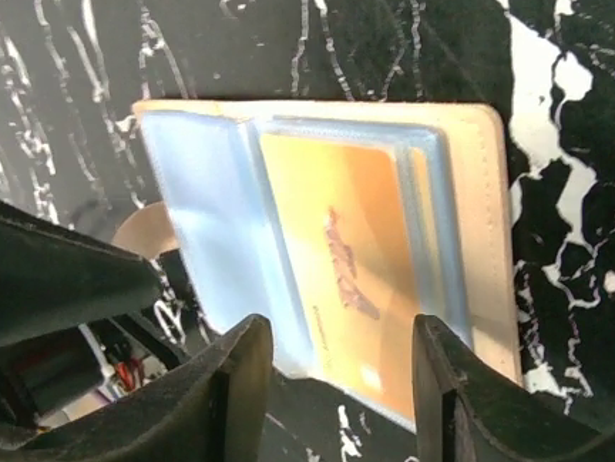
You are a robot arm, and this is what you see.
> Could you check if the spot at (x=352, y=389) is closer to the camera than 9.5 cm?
No
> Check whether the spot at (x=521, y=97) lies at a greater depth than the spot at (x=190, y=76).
No
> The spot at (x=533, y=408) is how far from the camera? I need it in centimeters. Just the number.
8.4
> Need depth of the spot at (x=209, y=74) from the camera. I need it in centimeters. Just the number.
20.6
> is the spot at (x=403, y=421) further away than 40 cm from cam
No
